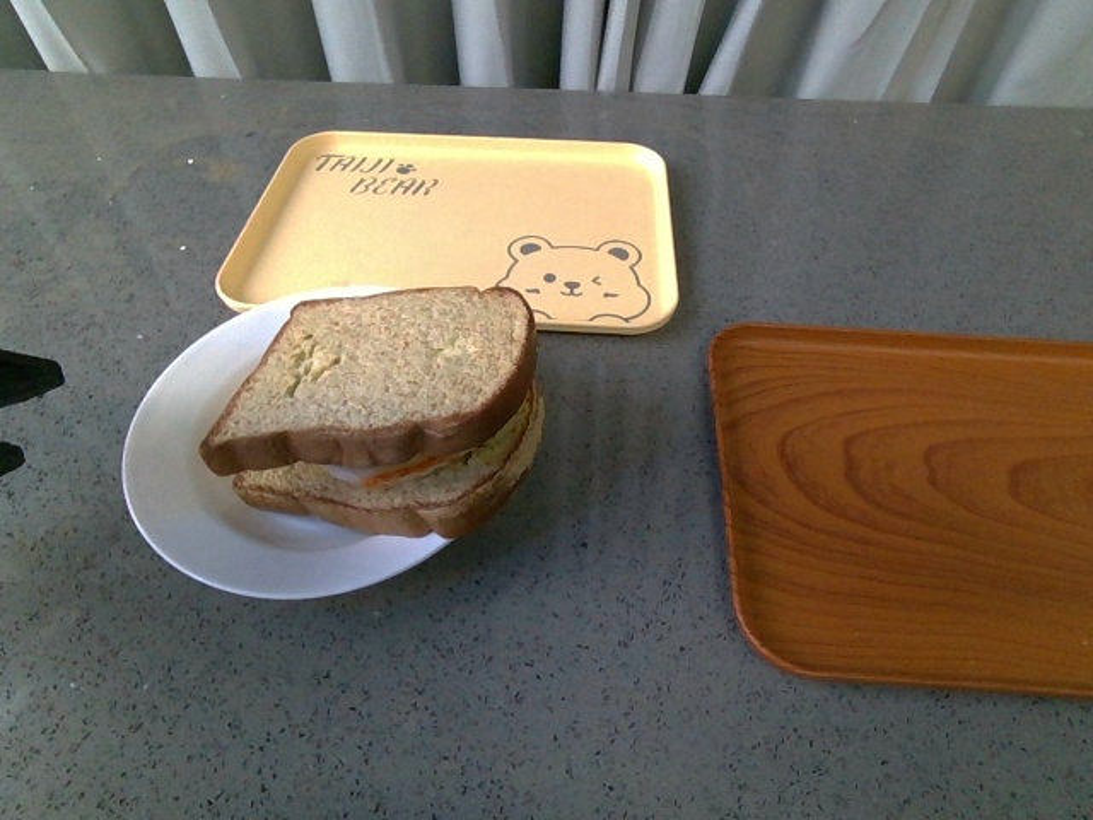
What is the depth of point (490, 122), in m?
0.62
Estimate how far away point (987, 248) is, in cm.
51.3
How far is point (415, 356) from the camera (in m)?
0.31
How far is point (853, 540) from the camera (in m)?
0.35
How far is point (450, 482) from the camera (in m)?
0.30
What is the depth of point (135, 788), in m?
0.27
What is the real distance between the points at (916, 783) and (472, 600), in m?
0.20
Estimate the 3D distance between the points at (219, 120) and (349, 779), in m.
0.59
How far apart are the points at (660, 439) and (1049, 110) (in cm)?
58.0
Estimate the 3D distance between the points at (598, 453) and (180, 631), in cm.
22.5
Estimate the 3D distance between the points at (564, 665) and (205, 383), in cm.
24.3
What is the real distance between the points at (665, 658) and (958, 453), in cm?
21.6
